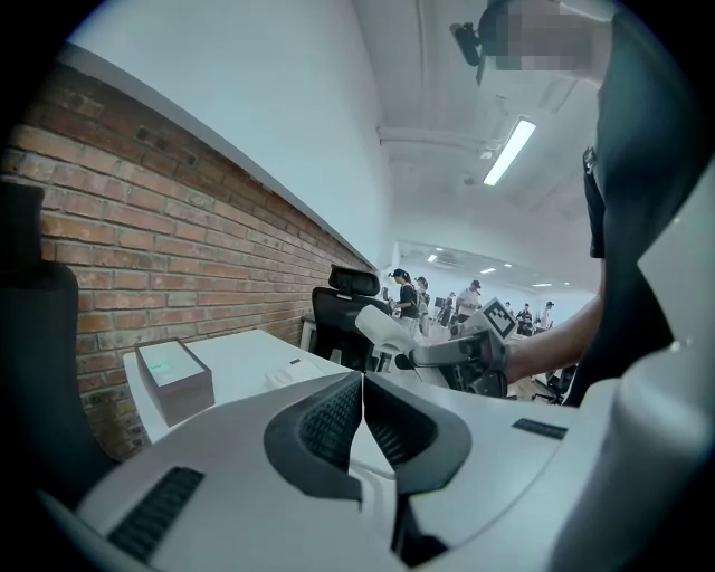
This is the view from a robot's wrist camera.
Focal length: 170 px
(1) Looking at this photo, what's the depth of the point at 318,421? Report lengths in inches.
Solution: about 2.4 in
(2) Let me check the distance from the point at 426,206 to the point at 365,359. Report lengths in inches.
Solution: about 118.8 in
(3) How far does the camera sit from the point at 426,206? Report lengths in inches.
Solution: about 115.7 in
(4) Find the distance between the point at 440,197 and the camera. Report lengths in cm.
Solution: about 284.4 cm
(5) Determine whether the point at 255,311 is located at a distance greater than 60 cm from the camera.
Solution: yes
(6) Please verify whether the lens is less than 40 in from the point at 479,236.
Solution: no
